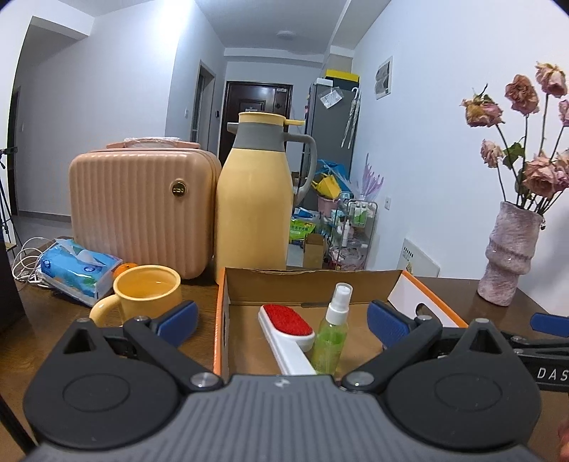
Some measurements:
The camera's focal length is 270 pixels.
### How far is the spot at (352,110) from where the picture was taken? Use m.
2.70 m

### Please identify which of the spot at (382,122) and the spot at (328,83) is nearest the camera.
The spot at (382,122)

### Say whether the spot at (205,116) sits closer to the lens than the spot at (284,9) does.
No

